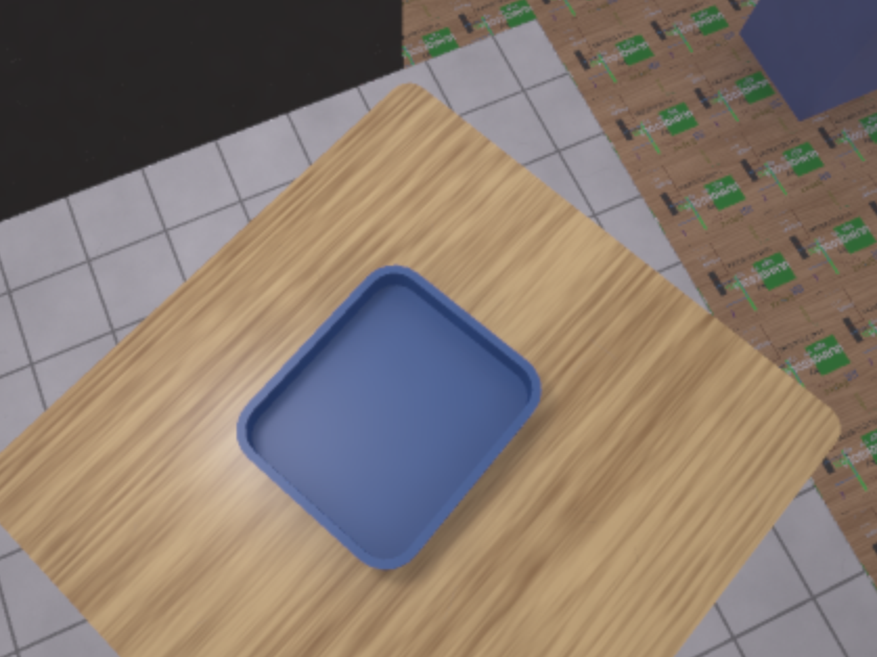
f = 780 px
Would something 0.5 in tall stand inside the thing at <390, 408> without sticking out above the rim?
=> yes
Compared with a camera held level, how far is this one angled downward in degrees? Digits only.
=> 72
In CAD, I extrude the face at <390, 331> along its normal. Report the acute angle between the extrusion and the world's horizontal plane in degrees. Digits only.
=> 90
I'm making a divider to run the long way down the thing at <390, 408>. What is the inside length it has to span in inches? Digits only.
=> 5.6
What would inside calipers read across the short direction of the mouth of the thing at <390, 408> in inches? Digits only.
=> 4.8
